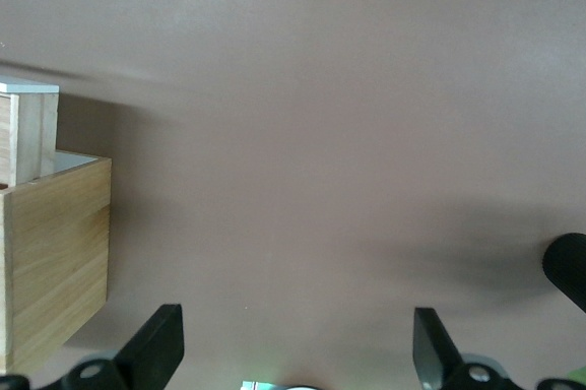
Would the gripper still be short of the drawer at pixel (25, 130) after advancing 51 cm in the direction it points? No
Would a move to the left bring the gripper in line with the drawer? Yes
Tell me the up/down offset of the drawer relative to the end effector's line of sight in the wrist image. Report lengths in centimetres. A rough figure will do. 7 cm up
